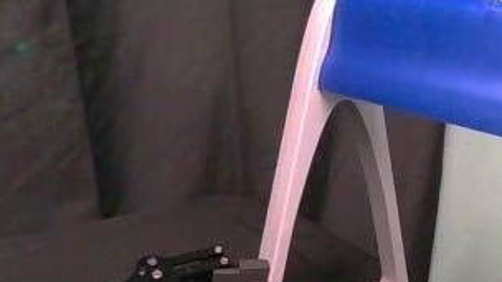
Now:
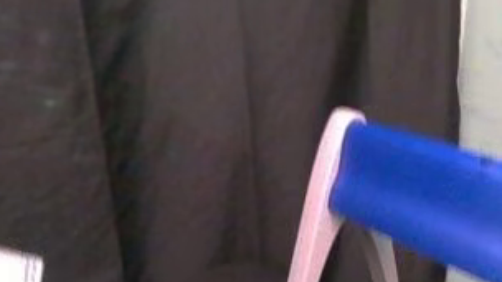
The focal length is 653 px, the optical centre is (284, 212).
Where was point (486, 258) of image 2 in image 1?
[496, 108]
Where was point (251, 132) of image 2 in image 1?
[234, 53]
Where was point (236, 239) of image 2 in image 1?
[219, 169]
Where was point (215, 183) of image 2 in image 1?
[196, 108]
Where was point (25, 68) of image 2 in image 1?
out of view
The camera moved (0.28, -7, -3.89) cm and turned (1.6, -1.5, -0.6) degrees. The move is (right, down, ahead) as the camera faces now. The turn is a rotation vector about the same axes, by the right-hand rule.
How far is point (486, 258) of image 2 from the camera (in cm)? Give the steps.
Same point in image 1: (496, 108)
Lens distortion: small
With the camera's turn undone = (496, 108) rotated by (-1.6, 1.5, 0.6) degrees = (515, 128)
Disparity in y = 128 - 258 = -130 px
Pixels from centre = 128 - 212 = -84 px
Depth = (focal length * move down - pixels from centre * move ahead) / disparity = (653 * (-7) - (-84) * (-3.89)) / (-130) = (-4571 - 326.76) / (-130) = -4897.76 / (-130) = 37.7 cm
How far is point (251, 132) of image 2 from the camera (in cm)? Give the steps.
Same point in image 1: (234, 53)
Lens distortion: small
With the camera's turn undone = (234, 53) rotated by (-1.6, 1.5, 0.6) degrees = (253, 72)
Disparity in y = 72 - 132 = -60 px
Pixels from centre = 72 - 212 = -140 px
Depth = (focal length * move down - pixels from centre * move ahead) / disparity = (653 * (-7) - (-140) * (-3.89)) / (-60) = (-4571 - 544.6) / (-60) = -5115.6 / (-60) = 85.3 cm
